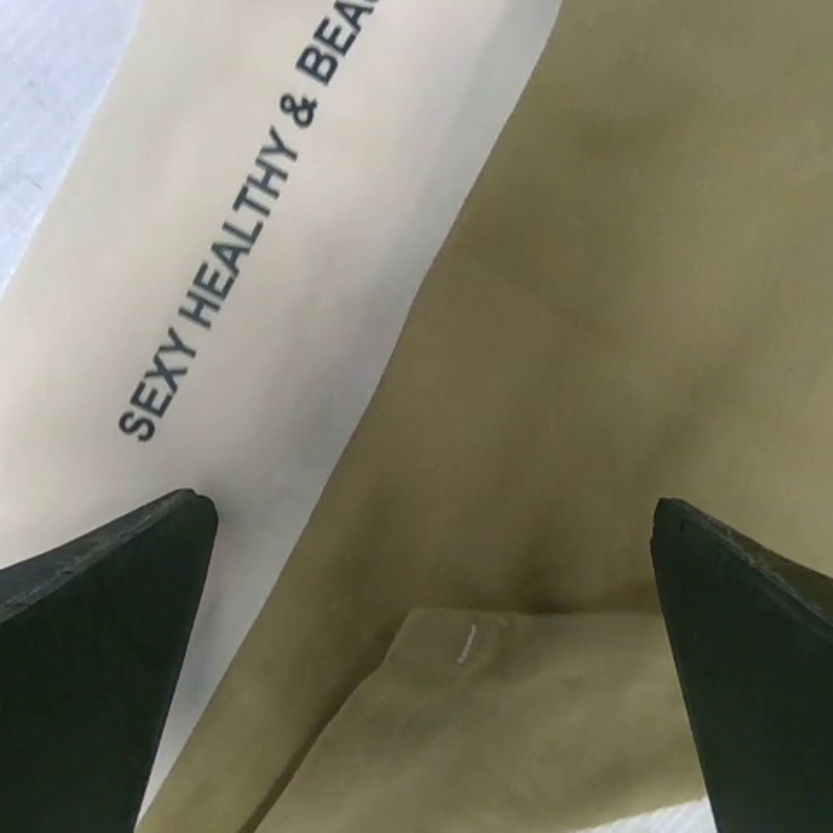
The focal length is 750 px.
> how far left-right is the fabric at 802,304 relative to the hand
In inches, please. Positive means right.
3.2
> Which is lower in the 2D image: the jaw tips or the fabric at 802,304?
the jaw tips
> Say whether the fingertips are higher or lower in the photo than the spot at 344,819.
higher
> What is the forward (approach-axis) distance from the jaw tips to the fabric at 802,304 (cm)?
4.5
